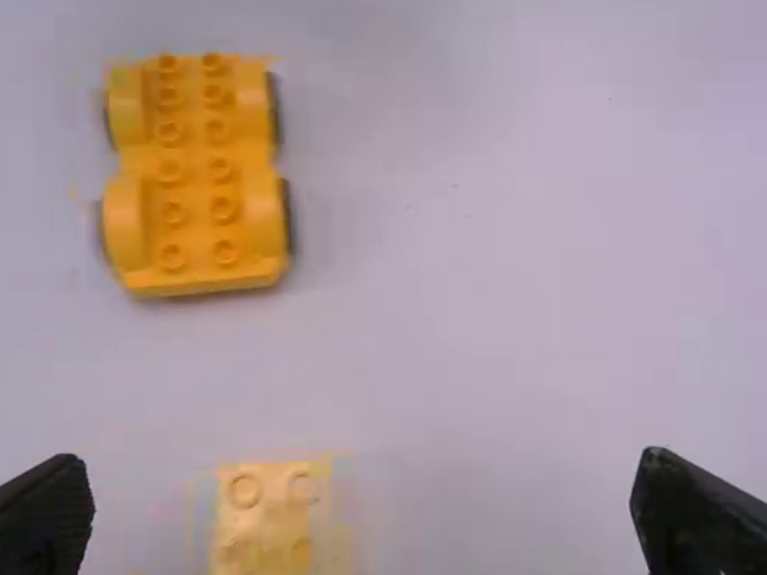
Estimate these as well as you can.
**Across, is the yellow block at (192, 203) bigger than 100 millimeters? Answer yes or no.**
no

